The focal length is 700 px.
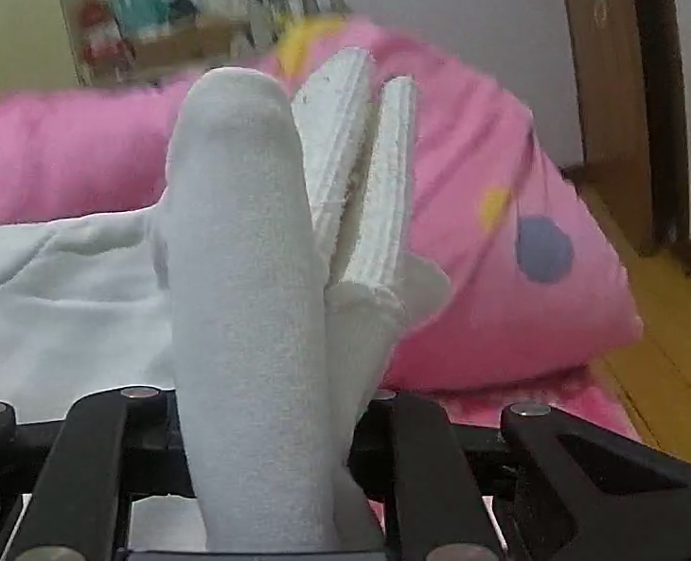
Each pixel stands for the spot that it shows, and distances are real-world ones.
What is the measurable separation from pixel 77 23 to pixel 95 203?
1806 mm

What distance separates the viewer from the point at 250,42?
6.665 feet

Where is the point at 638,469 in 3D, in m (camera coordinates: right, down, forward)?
(0.033, 0.022, 0.073)

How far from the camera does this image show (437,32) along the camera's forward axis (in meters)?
2.278

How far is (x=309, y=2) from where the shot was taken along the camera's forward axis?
81.34 inches

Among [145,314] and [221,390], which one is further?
[145,314]

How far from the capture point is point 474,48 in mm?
2302

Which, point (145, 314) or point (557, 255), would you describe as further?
point (557, 255)

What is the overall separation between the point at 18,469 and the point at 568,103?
2534 millimetres

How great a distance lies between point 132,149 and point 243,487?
422 millimetres

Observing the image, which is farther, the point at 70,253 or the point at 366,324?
the point at 70,253

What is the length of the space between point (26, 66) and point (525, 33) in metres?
1.665

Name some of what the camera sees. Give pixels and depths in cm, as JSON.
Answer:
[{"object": "white sweatshirt", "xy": [243, 261], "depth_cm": 7.5}]

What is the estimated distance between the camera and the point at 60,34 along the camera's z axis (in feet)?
6.151

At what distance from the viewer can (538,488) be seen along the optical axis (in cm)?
7.3

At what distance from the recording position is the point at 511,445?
0.266ft

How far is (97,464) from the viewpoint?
0.225ft

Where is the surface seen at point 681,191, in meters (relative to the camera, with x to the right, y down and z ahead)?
(0.878, -0.203, 1.677)
